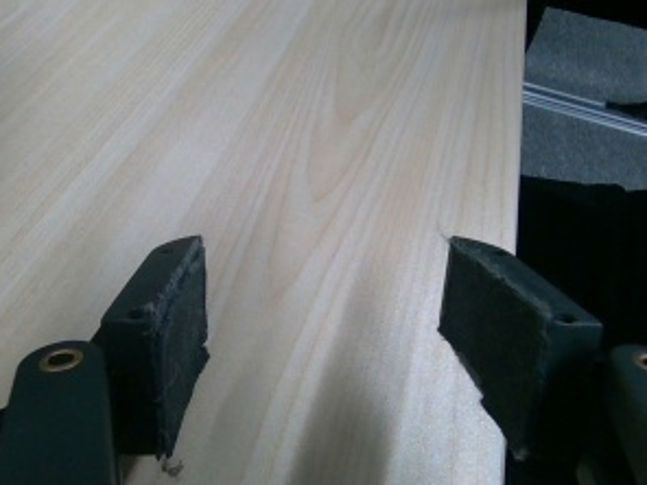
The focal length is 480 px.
Along the camera's viewing axis, point (462,252) is 3.8 inches out.
The distance between the lens and point (239,462) is 4.5 inches.
Relative to the camera, point (221,77) sits at a depth of 7.7 inches.
The scene depth at point (9,112) is 6.7 inches.
